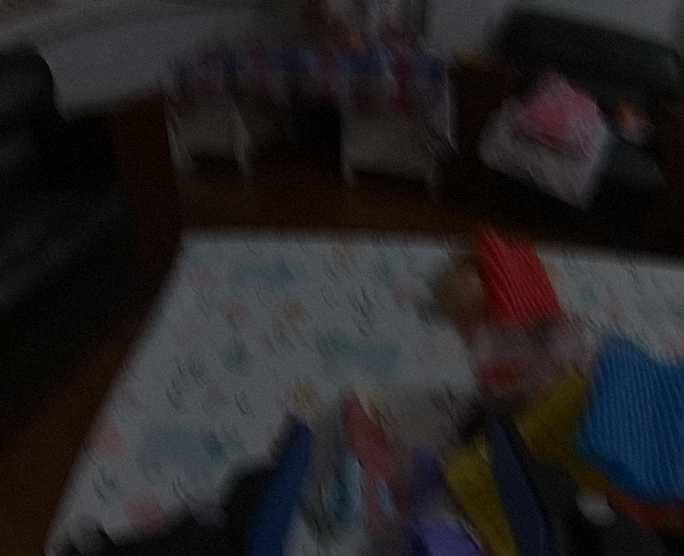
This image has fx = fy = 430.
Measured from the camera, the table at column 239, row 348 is 29.6 centimetres away.
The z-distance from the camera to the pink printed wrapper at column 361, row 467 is 19.0 centimetres.
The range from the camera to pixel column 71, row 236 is 84.6 centimetres.
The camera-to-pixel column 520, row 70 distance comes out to 137.1 centimetres.
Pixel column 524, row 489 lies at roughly 7.8 centimetres from the camera.
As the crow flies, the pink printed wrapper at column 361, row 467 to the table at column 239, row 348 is 13.9 centimetres.
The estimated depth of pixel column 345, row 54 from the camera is 144.8 centimetres.
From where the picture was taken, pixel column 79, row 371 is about 92.1 centimetres away.
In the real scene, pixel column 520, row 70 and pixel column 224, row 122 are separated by 126.6 centimetres, point to point.
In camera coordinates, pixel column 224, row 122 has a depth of 184.7 centimetres.
